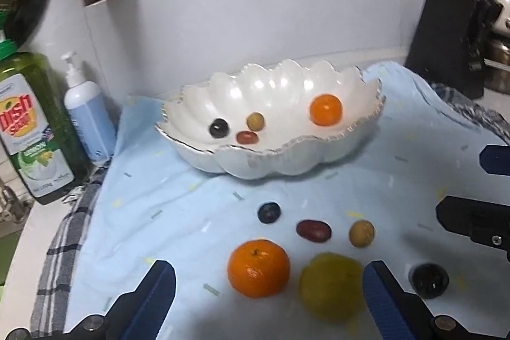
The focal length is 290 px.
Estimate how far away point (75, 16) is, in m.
0.318
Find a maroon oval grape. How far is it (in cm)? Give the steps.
Position in the image: (314, 231)
Endpoints: (296, 228), (331, 233)
Size in pixels = sqrt((331 - 296)^2 + (233 - 228)^2) = 35 px
True size ≈ 3.0 cm
Depth = focal length * true size / size in pixels = 290 * 3.0 / 35 = 24.9 cm
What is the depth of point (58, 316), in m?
0.200
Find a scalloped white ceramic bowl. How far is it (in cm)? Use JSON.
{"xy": [301, 158], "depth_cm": 26.7}
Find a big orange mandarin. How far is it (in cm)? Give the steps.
Position in the image: (258, 268)
Endpoints: (227, 275), (290, 262)
Size in pixels = sqrt((290 - 227)^2 + (275 - 262)^2) = 64 px
True size ≈ 4.6 cm
Depth = focal length * true size / size in pixels = 290 * 4.6 / 64 = 20.8 cm
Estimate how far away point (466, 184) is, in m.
0.266
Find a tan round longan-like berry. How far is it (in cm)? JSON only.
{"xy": [361, 233], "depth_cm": 22.7}
